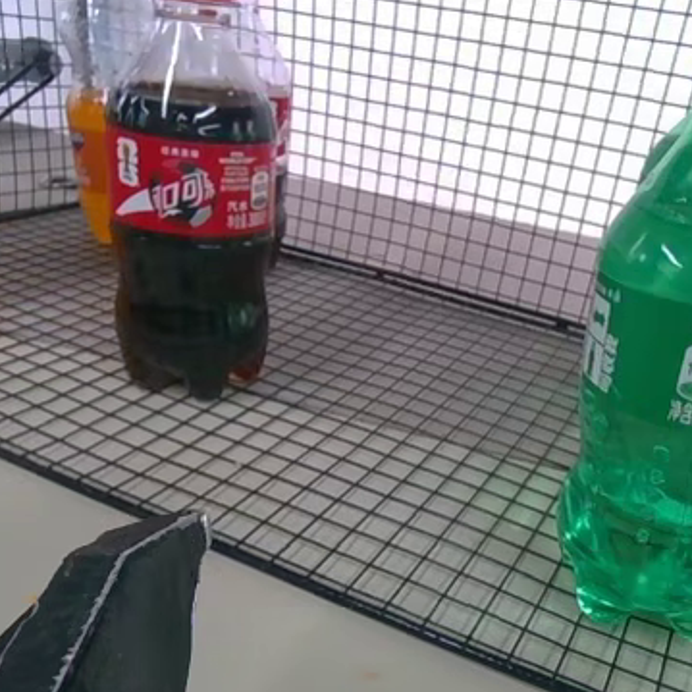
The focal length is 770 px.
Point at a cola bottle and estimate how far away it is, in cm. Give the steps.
Location: (189, 114)
Edges: (112, 194), (274, 194)
Size in the image = 274 - 112 = 162 px
Real size: about 5.9 cm
Distance from the camera = focal length * real size / size in the image = 770 * 5.9 / 162 = 28.0 cm
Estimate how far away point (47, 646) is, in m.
0.065
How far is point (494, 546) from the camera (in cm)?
25.1
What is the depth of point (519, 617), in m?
0.223
